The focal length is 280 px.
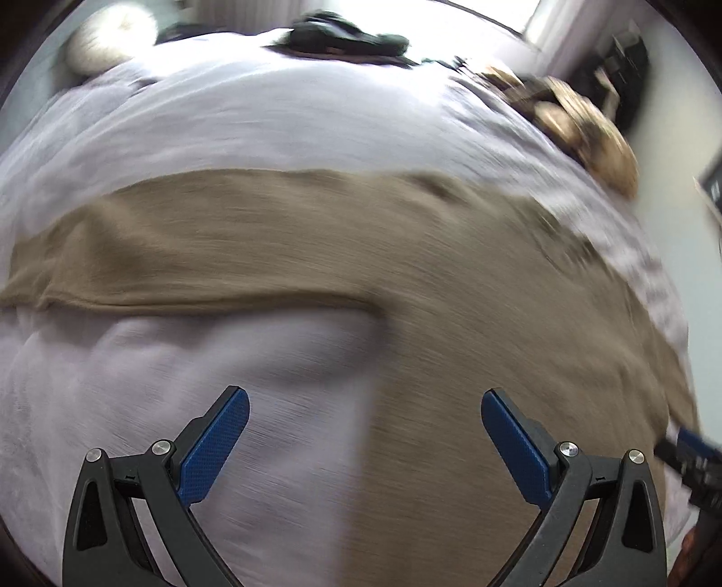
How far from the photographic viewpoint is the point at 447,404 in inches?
6.00

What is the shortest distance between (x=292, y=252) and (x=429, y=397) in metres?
0.120

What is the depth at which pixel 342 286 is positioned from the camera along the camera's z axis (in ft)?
0.533

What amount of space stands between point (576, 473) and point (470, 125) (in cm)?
53.1

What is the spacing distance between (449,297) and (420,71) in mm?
680

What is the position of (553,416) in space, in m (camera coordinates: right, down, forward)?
(0.144, 0.082, 0.164)

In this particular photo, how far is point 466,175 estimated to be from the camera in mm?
293

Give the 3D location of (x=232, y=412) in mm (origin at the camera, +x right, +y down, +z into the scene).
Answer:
(-50, 40, 92)

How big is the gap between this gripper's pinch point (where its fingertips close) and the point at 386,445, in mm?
38

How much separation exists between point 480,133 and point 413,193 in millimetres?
285

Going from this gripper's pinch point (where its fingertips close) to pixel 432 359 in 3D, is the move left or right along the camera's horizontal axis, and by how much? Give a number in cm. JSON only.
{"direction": "right", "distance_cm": 4.1}

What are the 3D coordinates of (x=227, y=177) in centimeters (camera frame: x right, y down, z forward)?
(-10.7, -10.3, 18.3)

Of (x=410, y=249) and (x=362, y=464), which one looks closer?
(x=362, y=464)

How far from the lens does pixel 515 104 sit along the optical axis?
523 millimetres

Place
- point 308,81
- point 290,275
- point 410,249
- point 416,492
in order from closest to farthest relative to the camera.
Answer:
point 416,492 < point 290,275 < point 410,249 < point 308,81

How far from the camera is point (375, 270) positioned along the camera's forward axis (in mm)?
175

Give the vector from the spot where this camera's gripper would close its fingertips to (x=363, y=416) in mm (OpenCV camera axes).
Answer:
(1, 22, 8)

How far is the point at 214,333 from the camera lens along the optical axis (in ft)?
0.455

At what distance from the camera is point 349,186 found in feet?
0.705

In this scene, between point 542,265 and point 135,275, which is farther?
point 542,265

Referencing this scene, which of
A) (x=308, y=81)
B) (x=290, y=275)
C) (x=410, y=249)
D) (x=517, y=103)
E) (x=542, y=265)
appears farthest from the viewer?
(x=517, y=103)

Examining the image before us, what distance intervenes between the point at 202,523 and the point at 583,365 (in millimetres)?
298

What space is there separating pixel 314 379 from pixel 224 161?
20.4 centimetres

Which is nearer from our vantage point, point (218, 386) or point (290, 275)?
point (218, 386)

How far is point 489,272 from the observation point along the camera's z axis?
0.674ft

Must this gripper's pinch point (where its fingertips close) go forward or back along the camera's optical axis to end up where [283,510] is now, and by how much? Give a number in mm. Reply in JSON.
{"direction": "back", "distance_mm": 21}

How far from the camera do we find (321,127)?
10.39 inches
